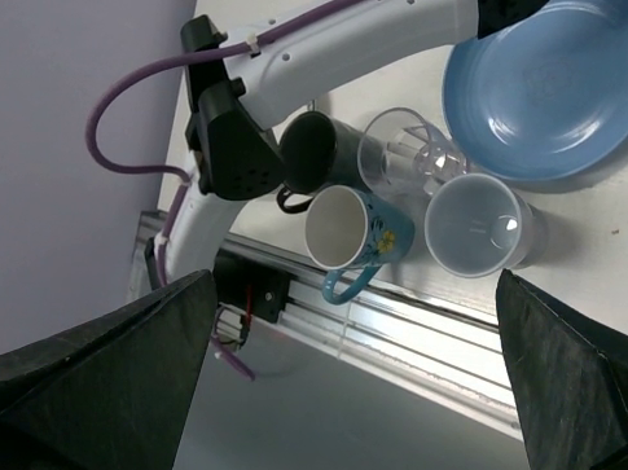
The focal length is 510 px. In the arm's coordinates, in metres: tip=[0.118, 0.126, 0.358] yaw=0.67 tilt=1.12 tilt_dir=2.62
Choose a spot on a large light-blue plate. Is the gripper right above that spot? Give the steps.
Large light-blue plate: at (547, 95)
Going straight down, the gripper lands at: (626, 283)
Gap right in the image: about -0.058 m
Gap up in the image: about 0.178 m
Image right, in the arm's axes = (cos(yaw), sin(yaw)) = (cos(0.67), sin(0.67)) = (0.784, 0.621)
Image up, in the arm's axes = (-sin(yaw), cos(yaw)) = (-0.621, 0.784)
Move = gap right * image right + gap up * image up = -0.058 * (0.784, 0.621) + 0.178 * (-0.621, 0.784) = (-0.156, 0.104) m
Goal = tip + move = (0.118, 0.126) + (-0.156, 0.104) = (-0.038, 0.230) m
Distance to move = sqrt((-0.156)^2 + 0.104^2) = 0.187 m
Lined up (within 0.02 m)? 0.187 >= 0.02, so no
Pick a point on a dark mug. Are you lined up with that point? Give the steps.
Dark mug: at (319, 146)
Going straight down, the gripper lands at: (626, 283)
Gap right in the image: about -0.299 m
Gap up in the image: about 0.154 m
Image right, in the arm's axes = (cos(yaw), sin(yaw)) = (cos(0.67), sin(0.67)) = (0.784, 0.621)
Image up, in the arm's axes = (-sin(yaw), cos(yaw)) = (-0.621, 0.784)
Move = gap right * image right + gap up * image up = -0.299 * (0.784, 0.621) + 0.154 * (-0.621, 0.784) = (-0.330, -0.065) m
Goal = tip + move = (0.118, 0.126) + (-0.330, -0.065) = (-0.212, 0.061) m
Distance to move = sqrt((-0.330)^2 + (-0.065)^2) = 0.336 m
Lined up (within 0.02 m)? 0.336 >= 0.02, so no
